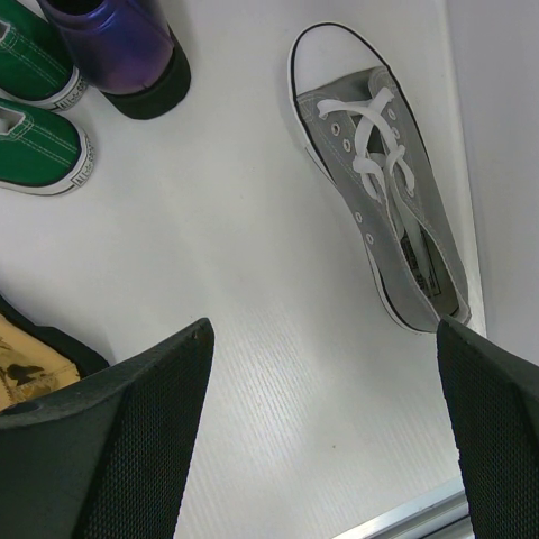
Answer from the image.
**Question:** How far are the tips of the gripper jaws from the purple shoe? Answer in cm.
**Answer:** Roughly 25.9 cm.

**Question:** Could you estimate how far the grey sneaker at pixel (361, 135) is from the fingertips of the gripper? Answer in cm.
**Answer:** Roughly 17.6 cm.

